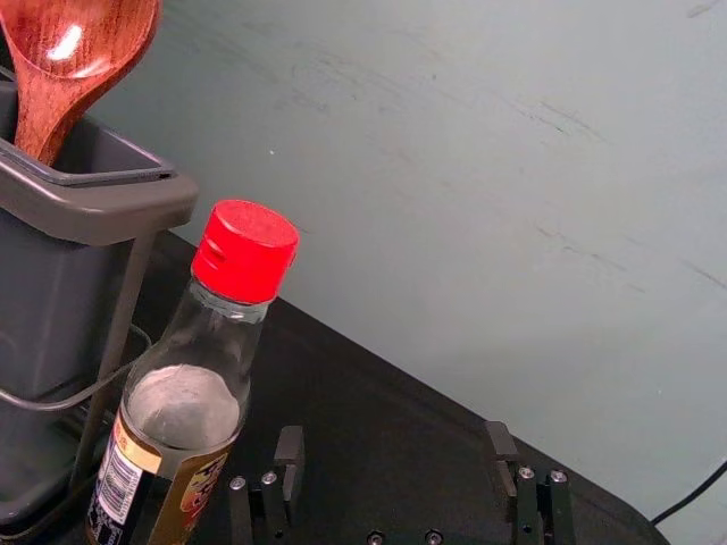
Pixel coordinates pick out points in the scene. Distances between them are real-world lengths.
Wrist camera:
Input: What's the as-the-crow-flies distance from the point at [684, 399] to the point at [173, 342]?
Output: approx 78.4 centimetres
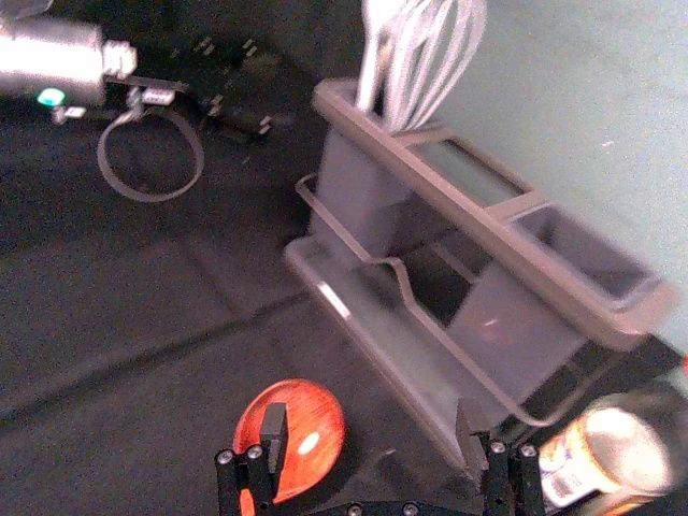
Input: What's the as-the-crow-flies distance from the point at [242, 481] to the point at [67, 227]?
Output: approx 34.1 centimetres
